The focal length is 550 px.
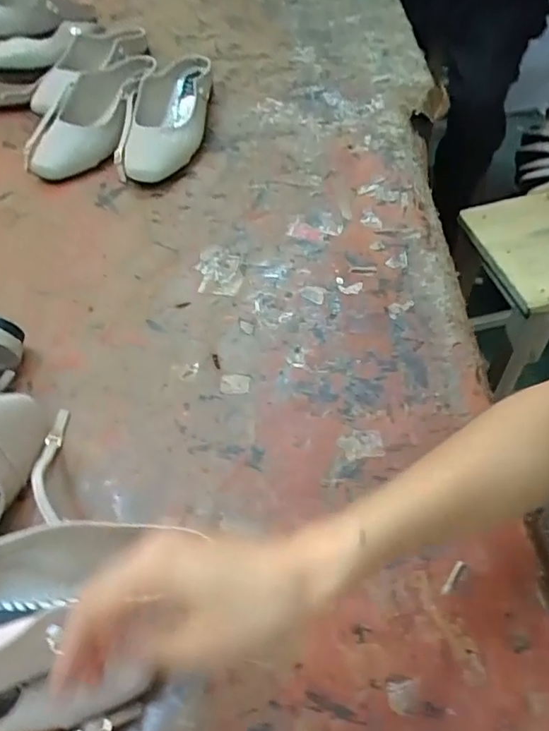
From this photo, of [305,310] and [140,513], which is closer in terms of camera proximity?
[140,513]

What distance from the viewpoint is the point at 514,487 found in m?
0.325

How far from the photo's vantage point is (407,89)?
82.1cm

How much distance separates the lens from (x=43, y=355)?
1.842 feet

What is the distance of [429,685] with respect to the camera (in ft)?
1.172

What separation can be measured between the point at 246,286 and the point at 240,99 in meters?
0.400

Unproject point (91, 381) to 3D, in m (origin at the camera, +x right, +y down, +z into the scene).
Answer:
(-0.177, 0.016, 0.538)

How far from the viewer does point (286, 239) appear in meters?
0.640

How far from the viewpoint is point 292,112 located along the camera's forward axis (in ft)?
2.692

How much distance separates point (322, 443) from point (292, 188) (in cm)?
38.1

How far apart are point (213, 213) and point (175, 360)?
234mm

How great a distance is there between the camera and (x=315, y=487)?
449 millimetres

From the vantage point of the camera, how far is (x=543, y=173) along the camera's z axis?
1262 mm

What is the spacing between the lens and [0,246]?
0.684 meters

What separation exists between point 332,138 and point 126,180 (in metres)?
0.290

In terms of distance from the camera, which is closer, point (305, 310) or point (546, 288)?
point (305, 310)

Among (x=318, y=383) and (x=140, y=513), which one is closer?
(x=140, y=513)

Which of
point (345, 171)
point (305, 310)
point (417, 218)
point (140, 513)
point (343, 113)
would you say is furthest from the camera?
point (343, 113)

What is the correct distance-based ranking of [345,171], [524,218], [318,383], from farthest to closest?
[524,218], [345,171], [318,383]

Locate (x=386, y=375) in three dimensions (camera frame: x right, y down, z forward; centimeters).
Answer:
(10.6, 1.0, 51.7)

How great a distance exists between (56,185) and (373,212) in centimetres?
41.4

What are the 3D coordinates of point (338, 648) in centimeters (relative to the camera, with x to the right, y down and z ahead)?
(4.4, 19.8, 37.6)

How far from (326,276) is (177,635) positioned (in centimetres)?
43.3
